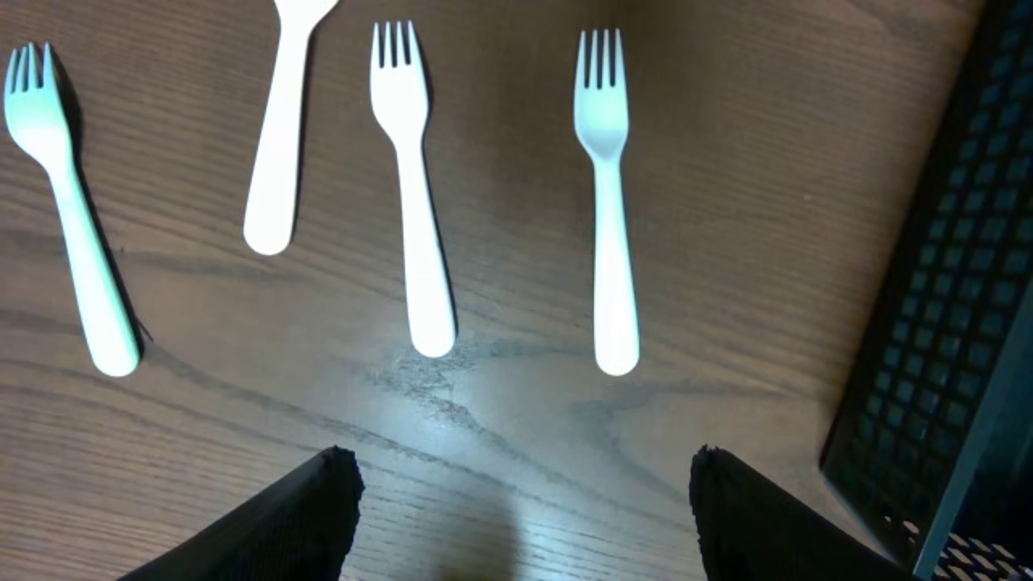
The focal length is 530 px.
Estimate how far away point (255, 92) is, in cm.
24.5
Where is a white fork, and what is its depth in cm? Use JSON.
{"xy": [34, 113], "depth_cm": 23.6}
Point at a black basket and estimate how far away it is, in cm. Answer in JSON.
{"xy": [930, 438], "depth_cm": 20.6}
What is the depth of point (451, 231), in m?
0.26
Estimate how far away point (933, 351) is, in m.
0.22
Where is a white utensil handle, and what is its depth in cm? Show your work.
Pixel: (615, 288)
Edge pixels: (616, 167), (616, 375)
Apparent size = 375 − 167 = 208 px
Actual size ≈ 10.3 cm
Distance from the camera = focal length × actual size / apparent size = 530 × 10.3 / 208 = 26.2 cm
